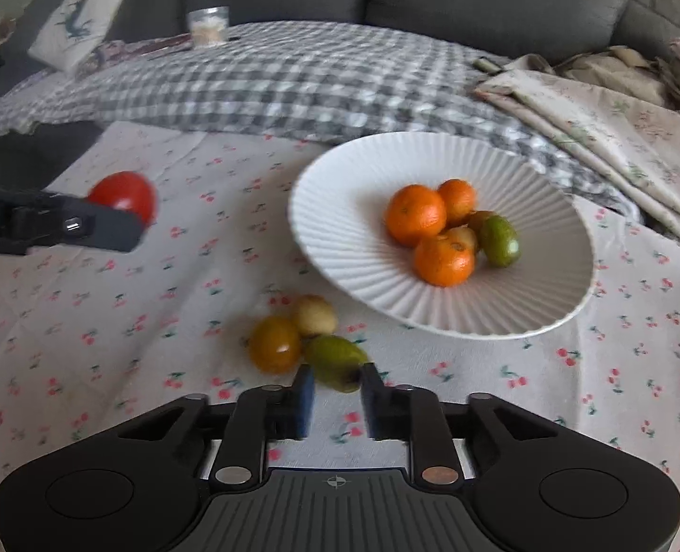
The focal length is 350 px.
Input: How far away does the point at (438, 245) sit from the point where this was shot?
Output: about 204 millimetres
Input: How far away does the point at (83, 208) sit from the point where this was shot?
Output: about 111 millimetres
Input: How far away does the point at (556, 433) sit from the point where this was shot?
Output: about 63 millimetres
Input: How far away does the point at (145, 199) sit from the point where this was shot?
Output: about 150 millimetres
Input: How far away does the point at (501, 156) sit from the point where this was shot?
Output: about 279 millimetres
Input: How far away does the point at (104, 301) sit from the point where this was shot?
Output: about 223 millimetres
